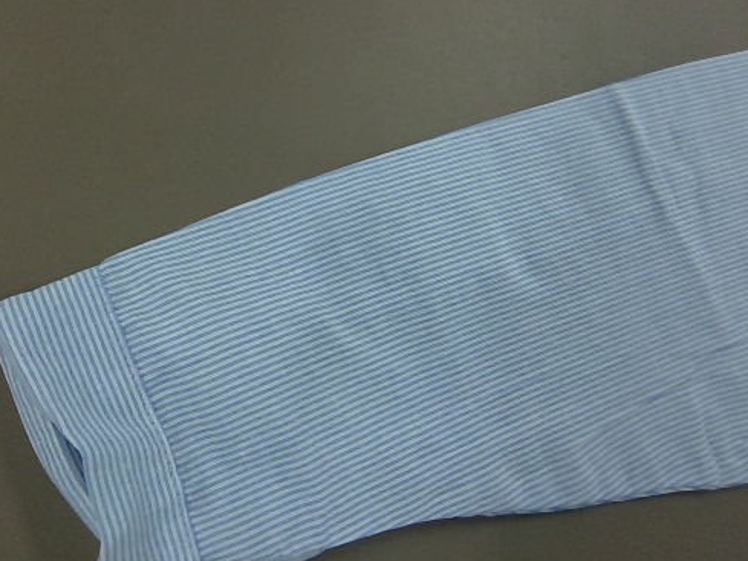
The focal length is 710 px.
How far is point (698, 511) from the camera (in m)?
0.292
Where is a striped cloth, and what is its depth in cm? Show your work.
Position in the image: (494, 317)
Edge pixels: (366, 161), (451, 518)
Span in the image = √((451 - 366)² + (518 - 161)²) = 367 px
True span ≈ 13.9 cm
Depth = focal length × true span / span in the image = 710 × 13.9 / 367 = 26.9 cm
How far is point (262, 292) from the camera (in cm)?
26.3
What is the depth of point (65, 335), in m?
0.240
